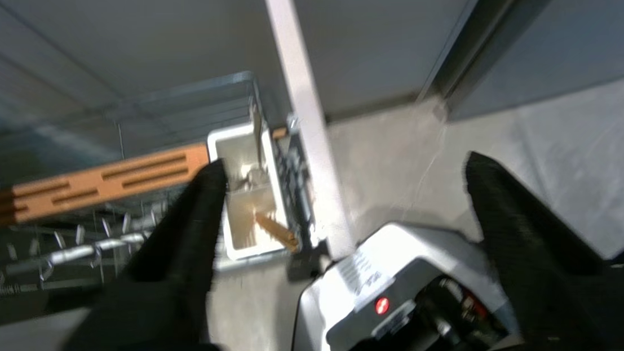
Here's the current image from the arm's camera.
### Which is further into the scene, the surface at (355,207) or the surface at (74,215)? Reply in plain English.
The farther one is the surface at (355,207).

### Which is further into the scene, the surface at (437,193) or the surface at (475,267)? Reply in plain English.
The farther one is the surface at (437,193).

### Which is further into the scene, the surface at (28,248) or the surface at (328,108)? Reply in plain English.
The farther one is the surface at (328,108).

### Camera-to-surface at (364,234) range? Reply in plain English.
Its depth is about 98.8 centimeters.

